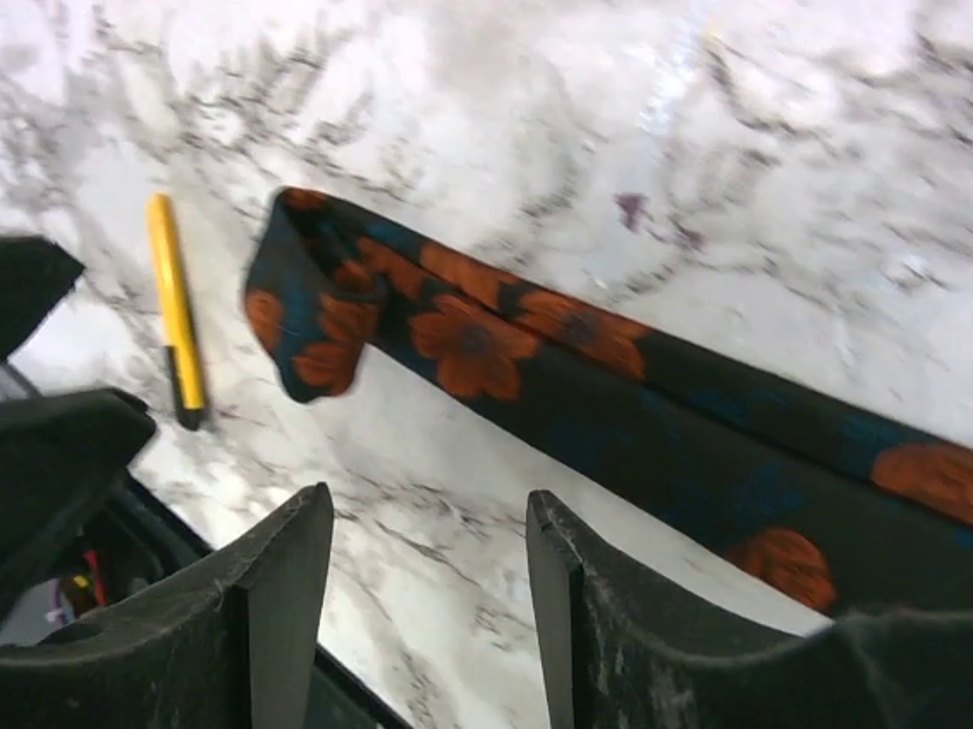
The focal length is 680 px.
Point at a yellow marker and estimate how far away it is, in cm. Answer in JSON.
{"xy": [184, 365], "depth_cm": 29.4}
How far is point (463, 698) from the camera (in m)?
0.245
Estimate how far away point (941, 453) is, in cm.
13.7
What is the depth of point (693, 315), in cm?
16.5
